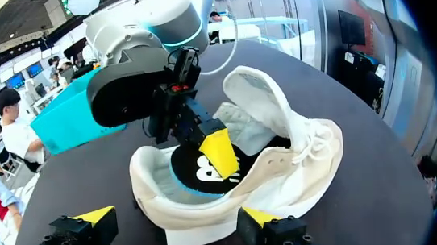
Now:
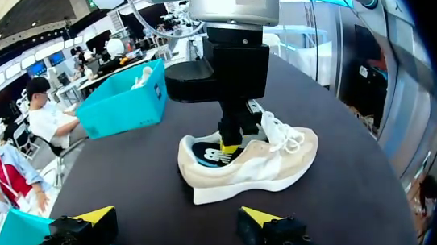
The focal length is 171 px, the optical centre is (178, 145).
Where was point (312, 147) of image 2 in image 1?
[339, 146]
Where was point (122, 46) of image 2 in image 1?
[96, 51]
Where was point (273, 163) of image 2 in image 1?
[294, 180]
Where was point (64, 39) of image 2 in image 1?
[42, 50]
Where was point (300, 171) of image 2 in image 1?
[327, 183]
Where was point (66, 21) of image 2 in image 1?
[43, 31]
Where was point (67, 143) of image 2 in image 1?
[42, 158]
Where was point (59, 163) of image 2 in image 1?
[37, 179]
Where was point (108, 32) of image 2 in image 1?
[84, 39]
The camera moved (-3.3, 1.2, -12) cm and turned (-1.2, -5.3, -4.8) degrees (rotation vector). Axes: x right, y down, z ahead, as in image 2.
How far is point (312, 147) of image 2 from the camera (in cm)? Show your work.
Same point in image 1: (339, 146)
Lens distortion: too large to triangulate
Depth: about 24.3 cm
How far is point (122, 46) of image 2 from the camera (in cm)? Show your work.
Same point in image 1: (96, 51)
Lens distortion: too large to triangulate
Depth: about 384.6 cm
